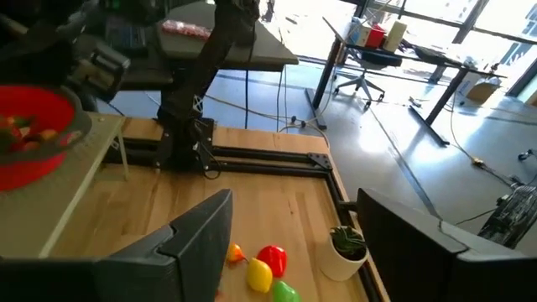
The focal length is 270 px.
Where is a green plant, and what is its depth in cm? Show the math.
Pixel: (349, 242)
Edges: (348, 227), (348, 258)
Apparent size = 258 - 227 = 31 px
Real size: about 5.4 cm
Distance from the camera = focal length * real size / apparent size = 270 * 5.4 / 31 = 47.0 cm
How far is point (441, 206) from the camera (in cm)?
208.4
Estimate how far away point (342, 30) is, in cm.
229.5
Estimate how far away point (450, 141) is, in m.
2.92
